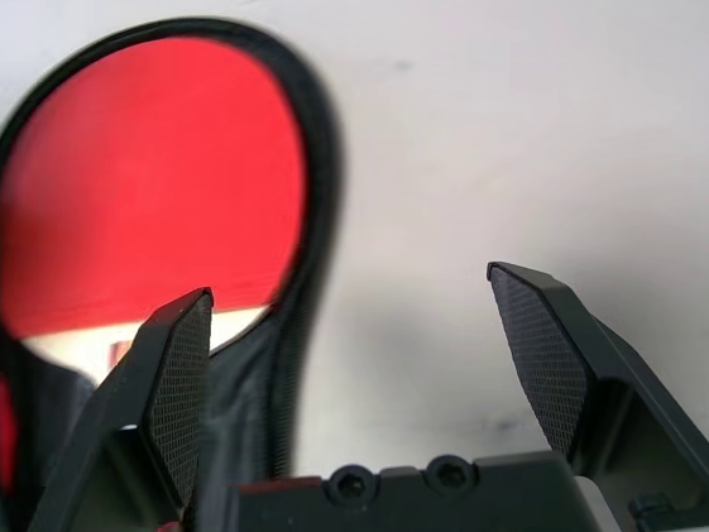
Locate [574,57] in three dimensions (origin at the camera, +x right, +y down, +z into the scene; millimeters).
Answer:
(96, -91, 215)

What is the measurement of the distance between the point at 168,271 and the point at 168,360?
14.2 centimetres

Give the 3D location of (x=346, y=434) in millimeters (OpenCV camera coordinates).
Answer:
(-3, 67, 198)

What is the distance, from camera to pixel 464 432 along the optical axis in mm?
189

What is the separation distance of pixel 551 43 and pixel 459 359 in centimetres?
14.5

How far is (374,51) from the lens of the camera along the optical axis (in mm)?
237

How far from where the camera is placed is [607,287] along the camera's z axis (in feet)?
0.626

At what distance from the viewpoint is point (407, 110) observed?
8.92 inches

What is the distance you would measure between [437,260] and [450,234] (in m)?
0.013

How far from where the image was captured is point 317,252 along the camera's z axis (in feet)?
0.717

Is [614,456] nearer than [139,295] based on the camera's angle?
Yes

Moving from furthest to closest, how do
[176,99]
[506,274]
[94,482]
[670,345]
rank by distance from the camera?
[176,99] → [670,345] → [506,274] → [94,482]

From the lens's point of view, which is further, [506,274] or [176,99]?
[176,99]

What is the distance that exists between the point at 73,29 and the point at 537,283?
303 mm

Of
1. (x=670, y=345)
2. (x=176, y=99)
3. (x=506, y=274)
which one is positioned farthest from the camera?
(x=176, y=99)

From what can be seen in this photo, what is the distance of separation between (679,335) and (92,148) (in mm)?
280

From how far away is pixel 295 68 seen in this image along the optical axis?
24.5 centimetres

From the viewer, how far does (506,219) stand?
8.10 inches

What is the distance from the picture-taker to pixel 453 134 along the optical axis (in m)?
0.219

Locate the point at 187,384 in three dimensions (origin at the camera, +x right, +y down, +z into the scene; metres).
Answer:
(-0.035, 0.025, 0.105)

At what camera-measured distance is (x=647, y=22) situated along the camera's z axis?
0.691ft

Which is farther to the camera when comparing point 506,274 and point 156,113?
point 156,113

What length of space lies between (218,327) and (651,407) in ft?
0.566
